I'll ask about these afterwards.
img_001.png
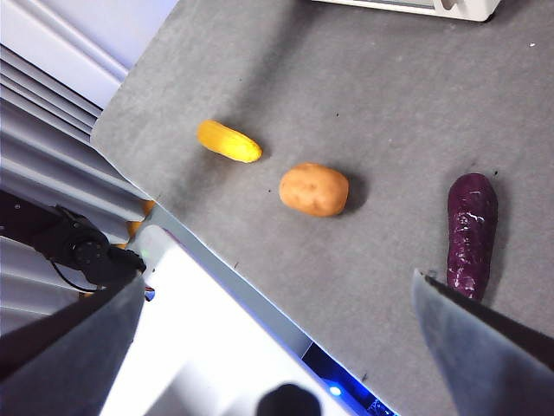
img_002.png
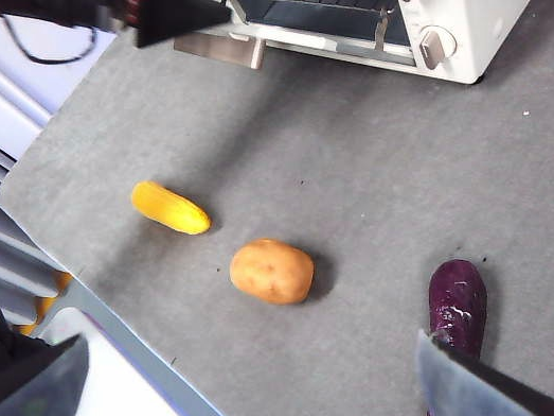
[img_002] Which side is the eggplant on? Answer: right
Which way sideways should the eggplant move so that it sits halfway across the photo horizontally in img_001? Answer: left
